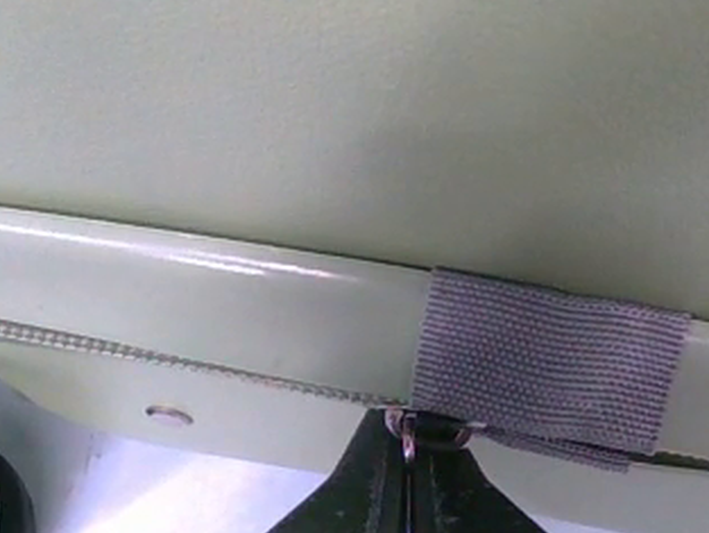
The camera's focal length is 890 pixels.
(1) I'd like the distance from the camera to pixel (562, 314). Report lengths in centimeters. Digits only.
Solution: 11
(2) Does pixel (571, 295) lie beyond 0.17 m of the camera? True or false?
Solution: False
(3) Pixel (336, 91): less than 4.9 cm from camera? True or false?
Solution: False
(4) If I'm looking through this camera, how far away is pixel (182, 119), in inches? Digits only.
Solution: 4
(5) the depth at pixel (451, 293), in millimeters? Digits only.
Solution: 111
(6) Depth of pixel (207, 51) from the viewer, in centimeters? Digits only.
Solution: 10
